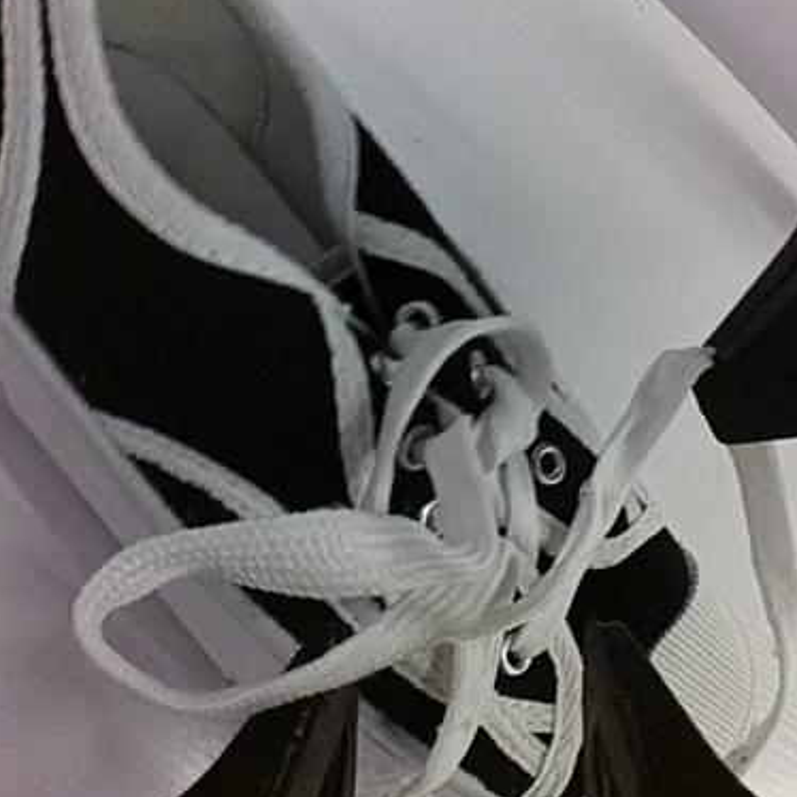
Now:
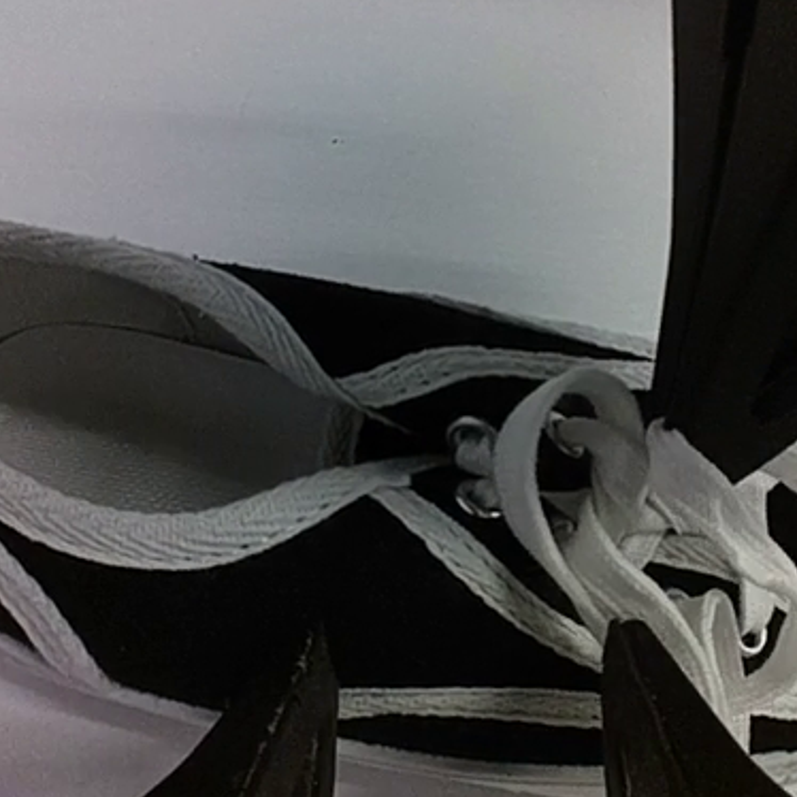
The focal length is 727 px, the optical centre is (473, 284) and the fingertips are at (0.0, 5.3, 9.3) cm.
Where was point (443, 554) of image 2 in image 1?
[338, 376]
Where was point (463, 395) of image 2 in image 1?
[433, 288]
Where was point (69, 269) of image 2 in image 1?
[225, 19]
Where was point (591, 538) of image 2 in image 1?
[456, 445]
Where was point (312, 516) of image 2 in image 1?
[272, 272]
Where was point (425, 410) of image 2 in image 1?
[399, 284]
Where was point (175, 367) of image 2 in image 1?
[222, 161]
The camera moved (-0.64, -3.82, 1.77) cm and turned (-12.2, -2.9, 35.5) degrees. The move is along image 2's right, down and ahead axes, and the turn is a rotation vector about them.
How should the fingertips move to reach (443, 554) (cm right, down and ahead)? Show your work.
Match in image 1: (338, 376)
Lens distortion: small
Corrected for the turn = (338, 376) rotated by (12.2, 2.9, -35.5) degrees = (406, 279)
Shift in y = 279 - 554 = -275 px
Pixels from centre = 279 - 284 = -5 px
Depth = (focal length × move down - pixels from centre × move ahead) / shift = (727 × (-3.82) - (-5) × 1.77) / (-275) = (-2777.14 - (-8.85)) / (-275) = -2768.29 / (-275) = 10.1 cm
Right of the camera = (x - centre x) × depth / focal length = (443 - 473) × 10.1 / 727 = -0.4 cm
Down from the camera = (y - centre y) × depth / focal length = (554 - 284) × 10.1 / 727 = 3.8 cm
Offset = (right, down, depth) - fingertips = (-0.4, 3.8, 10.1) - (0.0, 5.3, 9.3) = (-0.4, -1.5, 0.8) cm
Would the fingertips close on that exact spot? maybe
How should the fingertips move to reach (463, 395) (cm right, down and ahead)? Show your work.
Match in image 1: (433, 288)
Lens distortion: small
Corrected for the turn = (433, 288) rotated by (12.2, 2.9, -35.5) degrees = (430, 153)
Shift in y = 153 - 395 = -242 px
Pixels from centre = 153 - 284 = -131 px
Depth = (focal length × move down - pixels from centre × move ahead) / shift = (727 × (-3.82) - (-131) × 1.77) / (-242) = (-2777.14 - (-231.87)) / (-242) = -2545.27 / (-242) = 10.5 cm
Right of the camera = (x - centre x) × depth / focal length = (463 - 473) × 10.5 / 727 = -0.1 cm
Down from the camera = (y - centre y) × depth / focal length = (395 - 284) × 10.5 / 727 = 1.6 cm
Offset = (right, down, depth) - fingertips = (-0.1, 1.6, 10.5) - (0.0, 5.3, 9.3) = (-0.1, -3.7, 1.2) cm
Would the fingertips close on that exact spot? no
